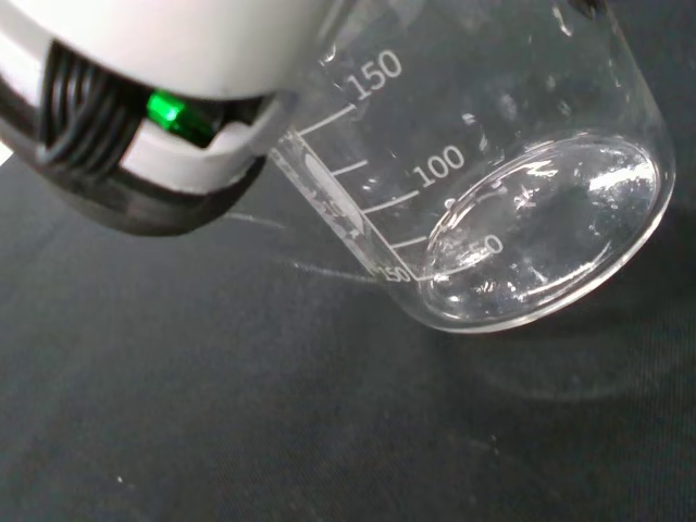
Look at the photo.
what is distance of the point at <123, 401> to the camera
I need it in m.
about 0.213 meters
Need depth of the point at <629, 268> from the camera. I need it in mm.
about 140 millimeters
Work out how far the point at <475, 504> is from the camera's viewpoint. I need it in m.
about 0.122 meters
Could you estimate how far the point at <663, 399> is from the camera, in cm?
about 11.6 centimeters
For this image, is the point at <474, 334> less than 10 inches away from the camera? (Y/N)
Y
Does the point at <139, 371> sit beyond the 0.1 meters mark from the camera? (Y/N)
Y
